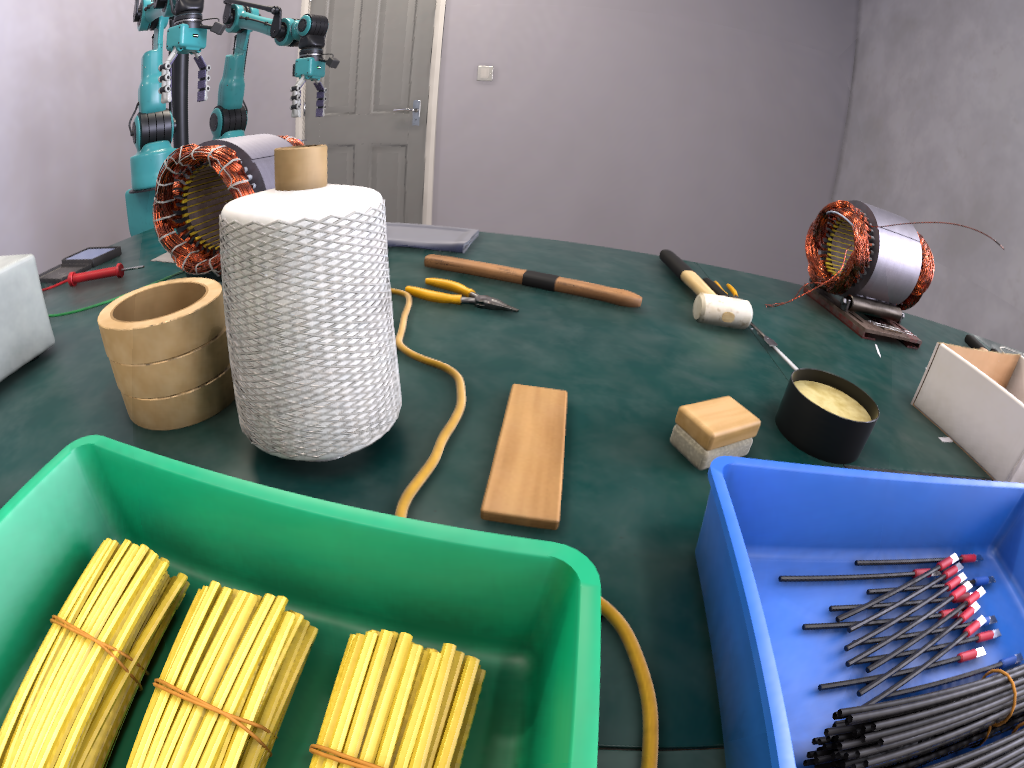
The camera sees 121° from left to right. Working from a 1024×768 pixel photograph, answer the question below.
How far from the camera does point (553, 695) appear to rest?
0.415ft

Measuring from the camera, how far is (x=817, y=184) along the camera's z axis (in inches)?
88.01

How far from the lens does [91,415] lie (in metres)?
0.266

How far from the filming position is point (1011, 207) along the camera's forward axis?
936mm

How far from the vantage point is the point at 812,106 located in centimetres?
202.1

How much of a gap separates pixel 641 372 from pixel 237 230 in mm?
319

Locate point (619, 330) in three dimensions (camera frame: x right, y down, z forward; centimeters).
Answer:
(10.7, -5.3, 47.0)

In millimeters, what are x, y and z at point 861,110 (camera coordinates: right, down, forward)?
(1892, -1480, 1840)

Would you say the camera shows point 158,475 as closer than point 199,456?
Yes

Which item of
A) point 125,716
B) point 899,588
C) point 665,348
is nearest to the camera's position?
point 125,716

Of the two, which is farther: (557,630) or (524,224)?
(524,224)

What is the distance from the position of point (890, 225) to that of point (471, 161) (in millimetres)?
2354

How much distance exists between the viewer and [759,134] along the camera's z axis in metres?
2.169

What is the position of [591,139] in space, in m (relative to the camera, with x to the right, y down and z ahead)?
(0.425, -1.306, 2.338)

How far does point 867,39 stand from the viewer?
1.642 m

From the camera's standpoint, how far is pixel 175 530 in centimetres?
17.3

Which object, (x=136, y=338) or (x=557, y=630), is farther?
(x=136, y=338)

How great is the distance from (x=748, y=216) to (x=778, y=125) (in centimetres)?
56.8

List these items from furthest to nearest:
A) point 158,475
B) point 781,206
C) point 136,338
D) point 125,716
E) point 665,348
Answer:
1. point 781,206
2. point 665,348
3. point 136,338
4. point 158,475
5. point 125,716

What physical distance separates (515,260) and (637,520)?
1.573ft

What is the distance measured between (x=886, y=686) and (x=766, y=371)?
0.326m

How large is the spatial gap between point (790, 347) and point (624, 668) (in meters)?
0.445

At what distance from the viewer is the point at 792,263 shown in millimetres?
2492
